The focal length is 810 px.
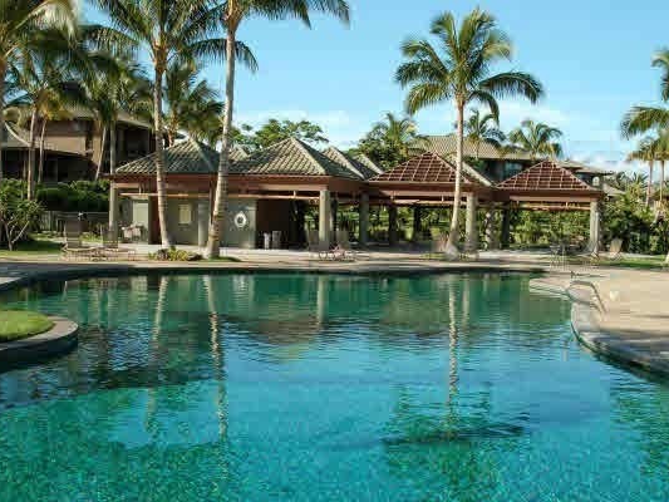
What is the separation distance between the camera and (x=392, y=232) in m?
36.8

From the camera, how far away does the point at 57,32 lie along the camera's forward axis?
22309mm

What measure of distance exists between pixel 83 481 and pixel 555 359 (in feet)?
23.2

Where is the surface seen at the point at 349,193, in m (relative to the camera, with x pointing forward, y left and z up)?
(32.78, -0.61, 2.31)

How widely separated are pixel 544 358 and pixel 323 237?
18256 millimetres

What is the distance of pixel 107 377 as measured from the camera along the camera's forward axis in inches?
379

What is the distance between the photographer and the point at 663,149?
104 ft

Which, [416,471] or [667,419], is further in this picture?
[667,419]

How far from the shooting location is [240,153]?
121 ft

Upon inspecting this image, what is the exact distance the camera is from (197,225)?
108 feet

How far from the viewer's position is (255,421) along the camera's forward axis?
26.6 feet

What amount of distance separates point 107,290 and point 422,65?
1581cm

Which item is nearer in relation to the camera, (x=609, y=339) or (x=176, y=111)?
(x=609, y=339)

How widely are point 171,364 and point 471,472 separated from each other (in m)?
4.88

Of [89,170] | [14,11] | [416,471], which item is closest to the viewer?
[416,471]

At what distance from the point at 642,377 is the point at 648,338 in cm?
191

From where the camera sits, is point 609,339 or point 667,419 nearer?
point 667,419

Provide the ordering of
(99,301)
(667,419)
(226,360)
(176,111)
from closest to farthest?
(667,419)
(226,360)
(99,301)
(176,111)

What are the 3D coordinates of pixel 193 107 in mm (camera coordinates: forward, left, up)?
(38956, 6739, 6891)

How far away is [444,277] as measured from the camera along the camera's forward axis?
23012 millimetres

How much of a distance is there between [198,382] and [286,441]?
238cm

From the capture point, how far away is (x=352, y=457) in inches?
280

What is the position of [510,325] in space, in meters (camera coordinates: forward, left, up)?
(14.44, -3.14, -1.33)
